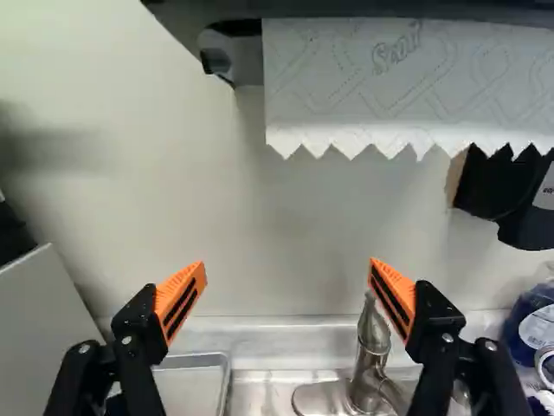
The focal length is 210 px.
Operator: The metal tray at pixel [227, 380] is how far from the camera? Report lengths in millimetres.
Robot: Somewhere near 394 millimetres.
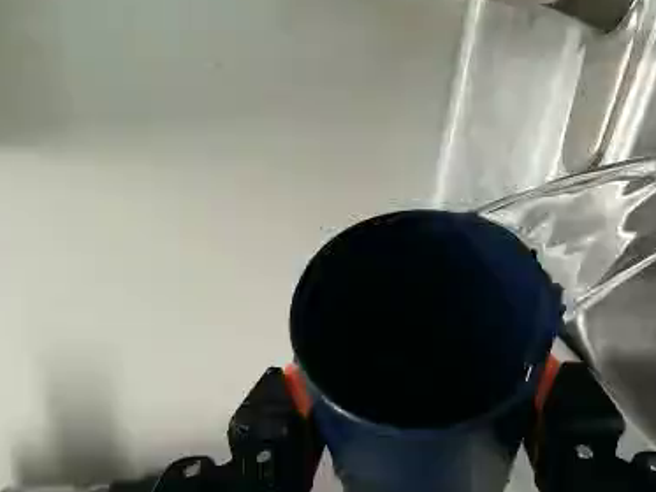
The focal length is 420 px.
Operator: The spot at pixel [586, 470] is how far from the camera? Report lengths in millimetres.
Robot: Somewhere near 100 millimetres.
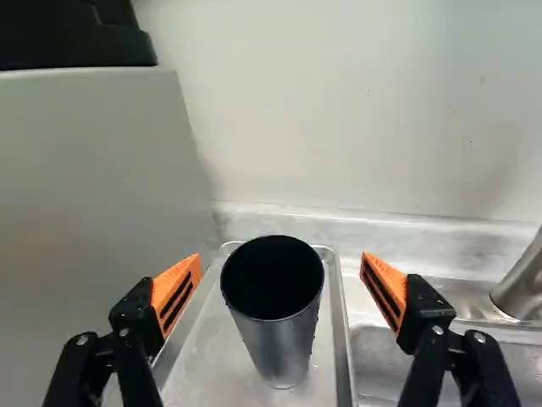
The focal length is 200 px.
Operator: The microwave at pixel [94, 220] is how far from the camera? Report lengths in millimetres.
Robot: Somewhere near 170 millimetres.
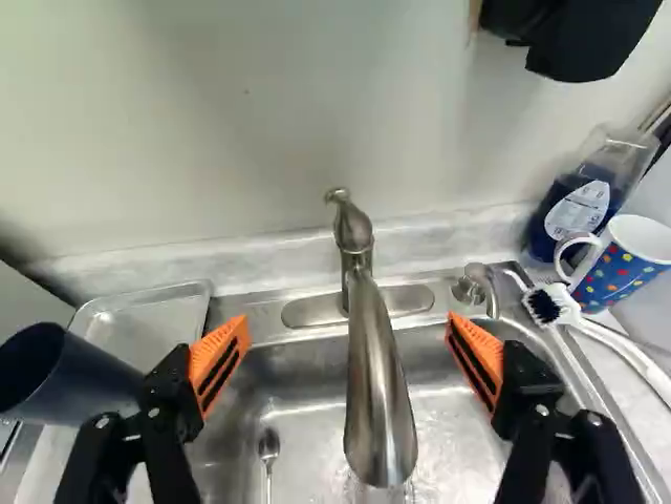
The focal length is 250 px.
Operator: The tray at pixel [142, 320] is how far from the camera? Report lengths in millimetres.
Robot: Somewhere near 441 millimetres.
